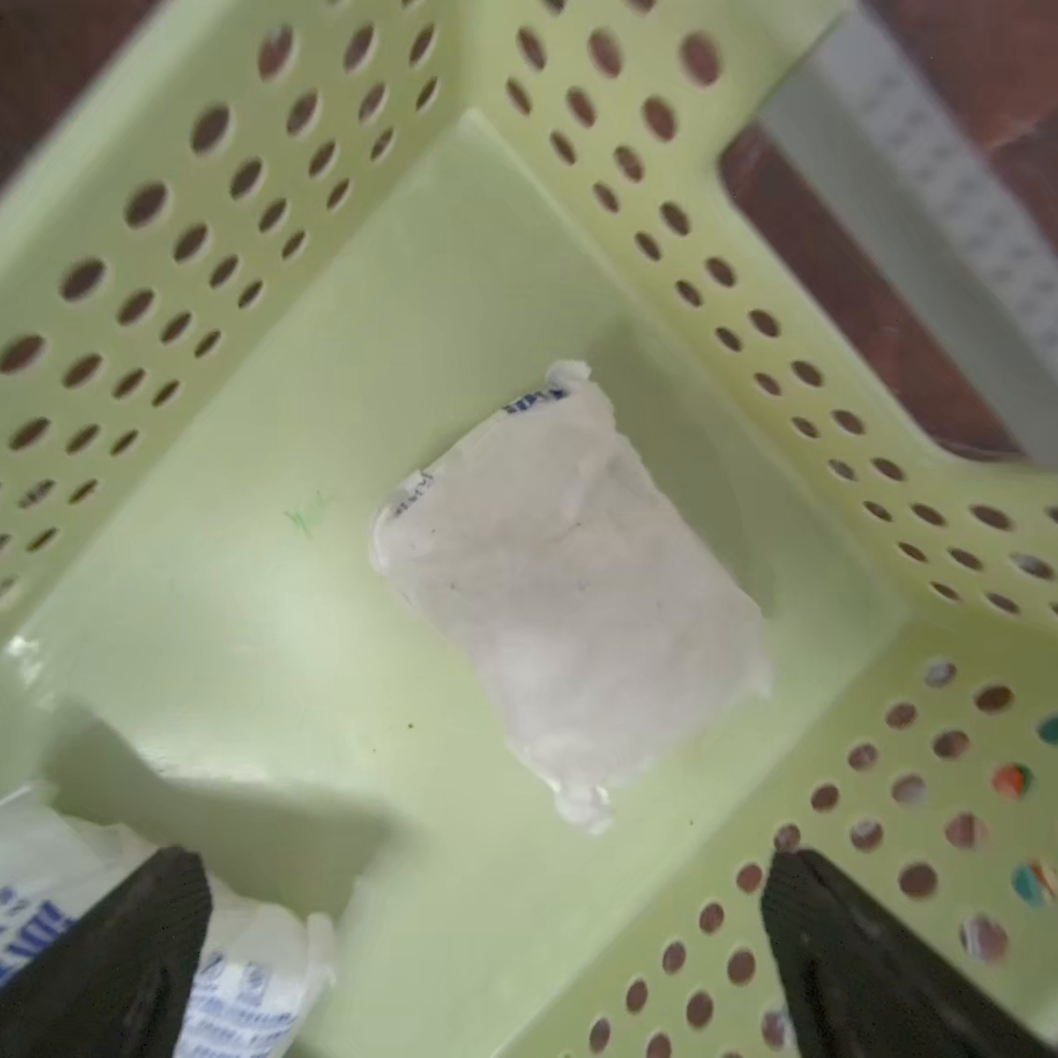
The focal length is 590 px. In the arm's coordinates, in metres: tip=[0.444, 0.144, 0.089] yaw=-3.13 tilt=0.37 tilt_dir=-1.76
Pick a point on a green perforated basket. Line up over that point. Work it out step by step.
Green perforated basket: pixel (341, 211)
Going straight down, the gripper lands at: (467, 689)
Error right in the image ≈ -0.031 m
Error up in the image ≈ 0.117 m
Image right, in the arm's axes = (cos(yaw), sin(yaw)) = (cos(-3.13), sin(-3.13)) = (-1.000, -0.012)
Image up, in the arm's axes = (-sin(yaw), cos(yaw)) = (0.012, -1.000)
Move = error right * image right + error up * image up = -0.031 * (-1.000, -0.012) + 0.117 * (0.012, -1.000) = (0.032, -0.117) m
Goal = tip + move = (0.444, 0.144) + (0.032, -0.117) = (0.476, 0.027) m
Distance to move = sqrt(0.032^2 + (-0.117)^2) = 0.121 m
Lined up before the move (within 0.02 m)? 0.121 >= 0.02, so no
